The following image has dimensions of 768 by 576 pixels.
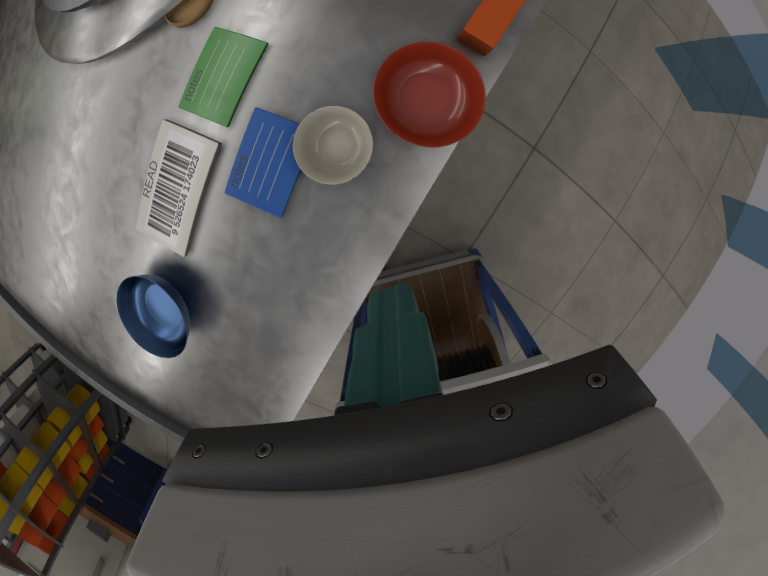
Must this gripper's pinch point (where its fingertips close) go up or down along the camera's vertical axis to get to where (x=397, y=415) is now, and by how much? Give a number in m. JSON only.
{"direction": "down", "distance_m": 0.018}

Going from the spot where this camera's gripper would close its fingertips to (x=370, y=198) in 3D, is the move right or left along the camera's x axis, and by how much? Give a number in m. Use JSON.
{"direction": "left", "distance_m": 0.026}

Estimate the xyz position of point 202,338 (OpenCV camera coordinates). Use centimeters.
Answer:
(-38.7, 10.8, 60.3)

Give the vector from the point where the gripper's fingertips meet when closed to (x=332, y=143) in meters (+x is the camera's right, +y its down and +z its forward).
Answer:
(-0.081, -0.221, 0.284)

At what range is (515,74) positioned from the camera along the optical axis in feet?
3.458

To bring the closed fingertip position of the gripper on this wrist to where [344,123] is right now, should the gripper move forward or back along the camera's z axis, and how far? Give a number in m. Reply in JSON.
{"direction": "forward", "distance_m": 0.269}

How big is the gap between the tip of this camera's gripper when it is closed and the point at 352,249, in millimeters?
375

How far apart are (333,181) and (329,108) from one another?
103 millimetres

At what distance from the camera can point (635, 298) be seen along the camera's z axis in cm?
150.1

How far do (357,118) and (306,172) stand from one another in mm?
103

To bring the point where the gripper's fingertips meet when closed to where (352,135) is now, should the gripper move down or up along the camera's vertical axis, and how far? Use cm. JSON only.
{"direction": "up", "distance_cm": 23.1}

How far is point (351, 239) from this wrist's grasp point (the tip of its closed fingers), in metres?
0.372

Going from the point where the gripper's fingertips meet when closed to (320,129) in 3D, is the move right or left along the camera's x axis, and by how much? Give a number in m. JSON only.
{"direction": "left", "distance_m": 0.098}

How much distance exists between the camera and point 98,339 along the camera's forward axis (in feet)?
2.048

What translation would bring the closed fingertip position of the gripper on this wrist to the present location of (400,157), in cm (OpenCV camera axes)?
(2.0, -20.3, 30.0)

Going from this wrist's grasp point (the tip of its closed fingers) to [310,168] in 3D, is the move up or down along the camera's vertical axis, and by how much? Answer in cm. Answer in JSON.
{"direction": "up", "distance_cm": 17.9}

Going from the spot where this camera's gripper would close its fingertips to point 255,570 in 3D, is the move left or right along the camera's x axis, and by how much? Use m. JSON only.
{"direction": "left", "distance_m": 0.026}

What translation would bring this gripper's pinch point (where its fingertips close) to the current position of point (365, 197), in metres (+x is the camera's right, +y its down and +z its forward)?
(-0.034, -0.147, 0.327)

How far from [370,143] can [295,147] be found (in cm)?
10.4

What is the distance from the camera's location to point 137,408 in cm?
68.6
